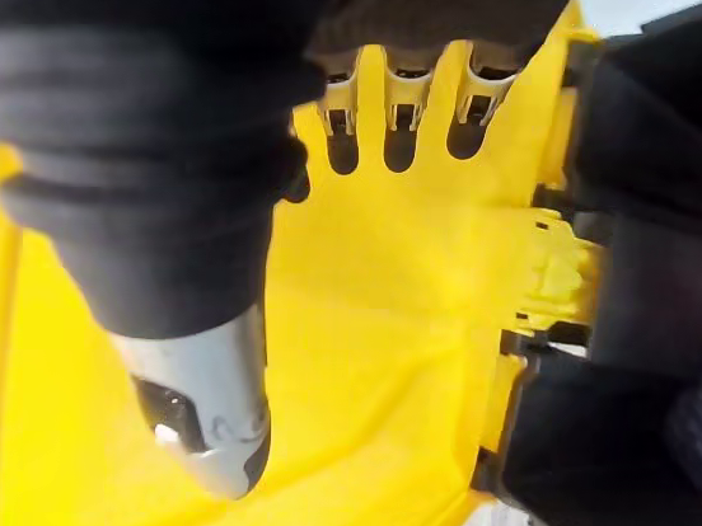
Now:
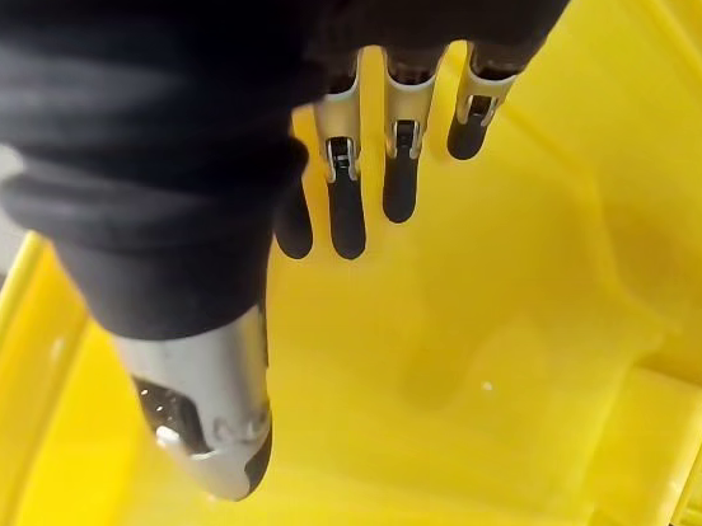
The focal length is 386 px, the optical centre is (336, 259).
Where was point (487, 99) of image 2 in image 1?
on the gripper
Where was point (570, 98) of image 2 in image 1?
hidden
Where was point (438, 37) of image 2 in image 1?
on the gripper
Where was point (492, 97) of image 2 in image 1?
on the gripper
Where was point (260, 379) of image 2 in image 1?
on the gripper
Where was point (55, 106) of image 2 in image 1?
on the gripper
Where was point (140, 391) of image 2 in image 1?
on the gripper
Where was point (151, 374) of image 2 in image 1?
on the gripper
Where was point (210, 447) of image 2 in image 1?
on the gripper
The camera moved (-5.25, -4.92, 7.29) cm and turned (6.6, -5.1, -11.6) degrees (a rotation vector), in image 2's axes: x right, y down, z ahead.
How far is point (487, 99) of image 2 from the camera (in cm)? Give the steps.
Match in image 1: it moves with the camera, so can't triangulate
Depth by eye ≈ 12.6 cm
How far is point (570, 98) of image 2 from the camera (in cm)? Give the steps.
Match in image 1: hidden, so can't triangulate
Depth by eye ≈ 20.7 cm
